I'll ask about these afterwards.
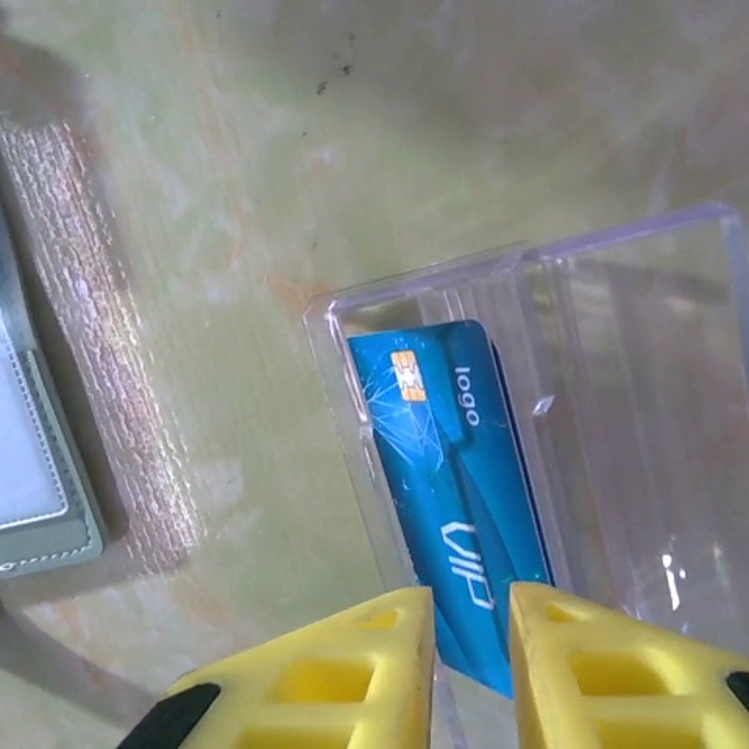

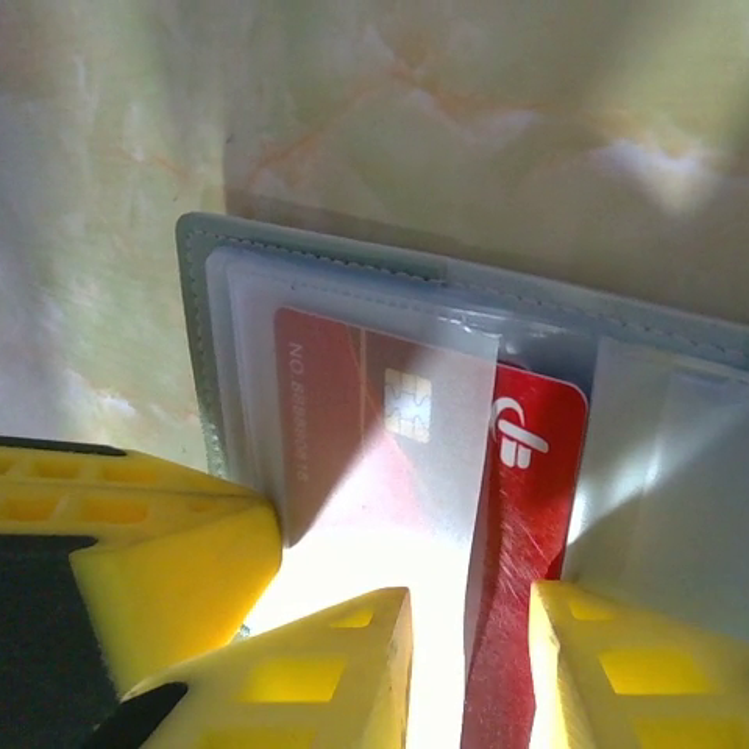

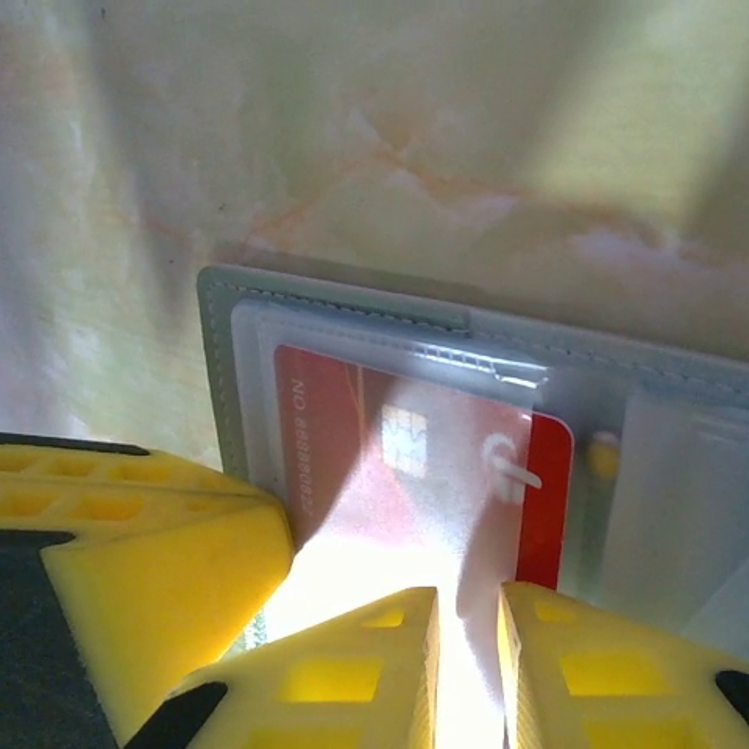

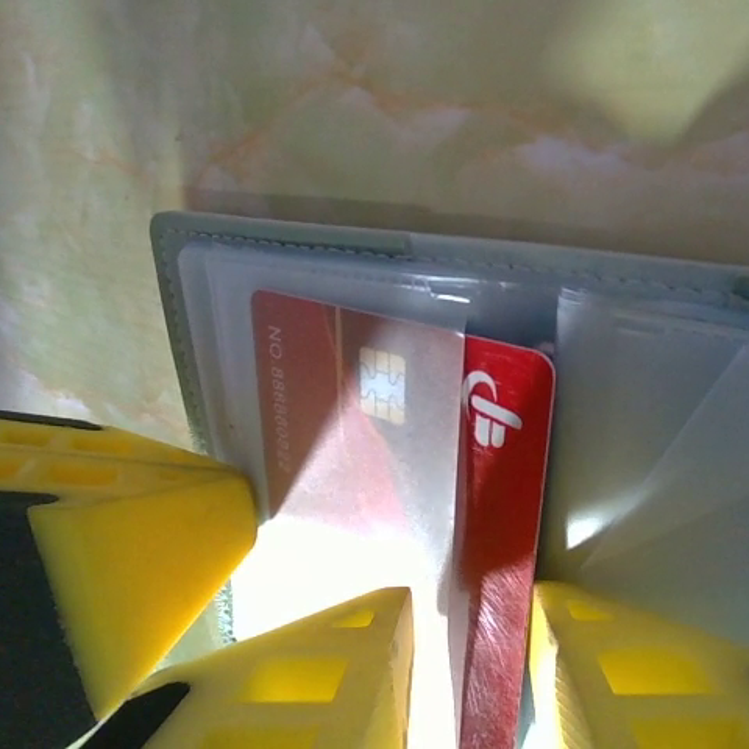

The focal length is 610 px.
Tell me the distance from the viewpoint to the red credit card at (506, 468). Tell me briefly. 8.5 cm.
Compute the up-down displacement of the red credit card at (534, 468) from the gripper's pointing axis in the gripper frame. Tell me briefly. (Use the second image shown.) I'd say 2.1 cm up.
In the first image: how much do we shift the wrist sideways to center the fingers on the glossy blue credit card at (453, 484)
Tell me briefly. About 0.3 cm to the left, I think.
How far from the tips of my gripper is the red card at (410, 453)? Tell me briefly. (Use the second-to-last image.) 2.6 cm in a straight line.
